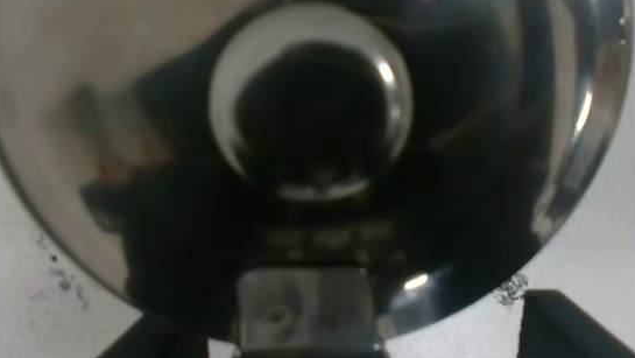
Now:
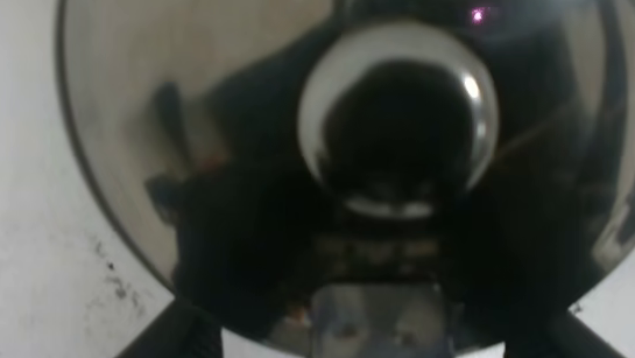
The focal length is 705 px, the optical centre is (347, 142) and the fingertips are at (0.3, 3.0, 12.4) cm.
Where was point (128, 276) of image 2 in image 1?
[72, 269]
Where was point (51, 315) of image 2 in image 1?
out of view
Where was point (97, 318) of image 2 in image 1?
[41, 311]
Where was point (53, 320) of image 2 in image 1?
out of view
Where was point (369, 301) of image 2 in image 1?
[294, 285]
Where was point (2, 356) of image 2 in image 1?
out of view
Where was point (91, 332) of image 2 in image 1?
[35, 325]
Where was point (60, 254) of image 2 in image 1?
out of view
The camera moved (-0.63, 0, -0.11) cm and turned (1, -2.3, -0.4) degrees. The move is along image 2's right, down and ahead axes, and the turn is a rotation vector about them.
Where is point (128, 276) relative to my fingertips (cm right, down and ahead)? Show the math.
Same point in image 1: (72, 269)
Lens distortion: small
Corrected for the turn = (72, 269) rotated by (-1, 2.3, 0.4) degrees = (102, 278)
Disparity in x = 102 − 128 = -26 px
Pixels from centre = 102 − 347 = -245 px
Depth = (focal length × move right − pixels from centre × move ahead) ÷ disparity = (705 × (-0.63) − (-245) × (-0.11)) ÷ (-26) = (-444.15 − 26.95) ÷ (-26) = -471.1 ÷ (-26) = 18.1 cm
Right of the camera = (x − centre x) × depth ÷ focal length = (128 − 347) × 18.1 ÷ 705 = -5.6 cm
Down from the camera = (y − centre y) × depth ÷ focal length = (276 − 142) × 18.1 ÷ 705 = 3.4 cm
From the fingertips = (right, down, depth) − fingertips = (-5.6, 3.4, 18.1) − (0.3, 3.0, 12.4) = (-5.9, 0.4, 5.7) cm
Is that point where the fingertips would close? no
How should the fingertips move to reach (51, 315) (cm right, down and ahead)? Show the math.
Same point in image 1: out of view, so can't triangulate
Estimated depth ≈ 18.8 cm
Right of the camera = (x − centre x) × depth ÷ focal length = (51 − 347) × 18.8 ÷ 705 = -7.9 cm
Down from the camera = (y − centre y) × depth ÷ focal length = (315 − 142) × 18.8 ÷ 705 = 4.6 cm
From the fingertips = (right, down, depth) − fingertips = (-7.9, 4.6, 18.8) − (0.3, 3.0, 12.4) = (-8.2, 1.6, 6.4) cm
Is that point where the fingertips would close? no
